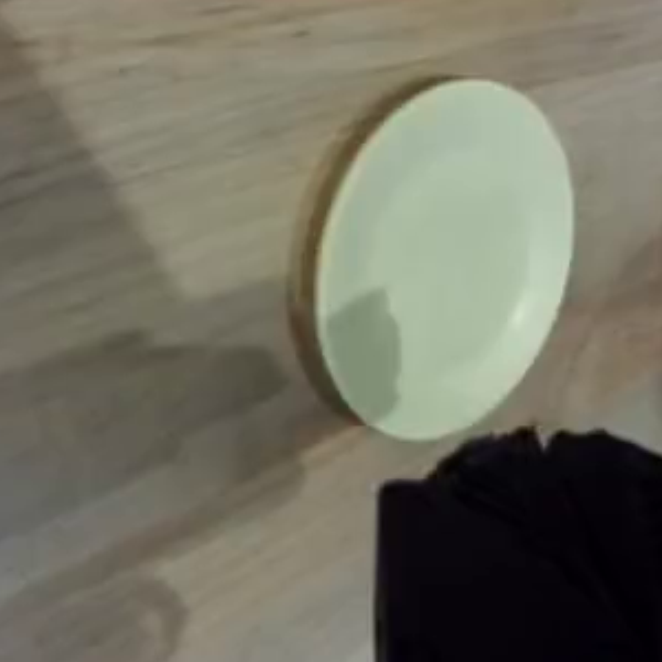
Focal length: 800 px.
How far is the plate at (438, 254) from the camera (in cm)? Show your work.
Real span ≈ 11.2 cm
Opposite edges: (375, 429), (491, 82)
Span in the image = √((491 - 375)² + (429 - 82)²) = 366 px
Depth = focal length · real span / span in the image = 800 · 11.2 / 366 = 24.5 cm
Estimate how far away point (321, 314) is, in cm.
22.9
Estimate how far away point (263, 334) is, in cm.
22.5
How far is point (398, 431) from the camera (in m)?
0.264
